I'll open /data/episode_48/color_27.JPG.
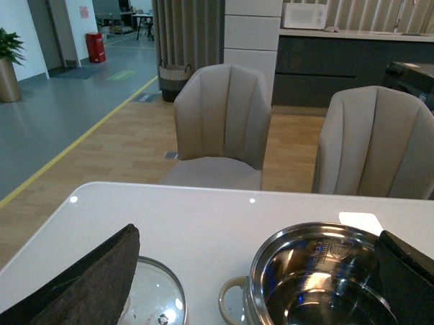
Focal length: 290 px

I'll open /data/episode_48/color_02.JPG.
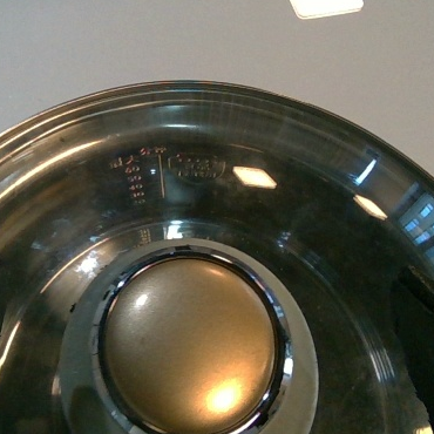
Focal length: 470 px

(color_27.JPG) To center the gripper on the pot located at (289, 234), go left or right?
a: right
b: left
a: right
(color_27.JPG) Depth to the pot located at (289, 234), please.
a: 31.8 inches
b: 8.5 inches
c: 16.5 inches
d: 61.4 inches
c: 16.5 inches
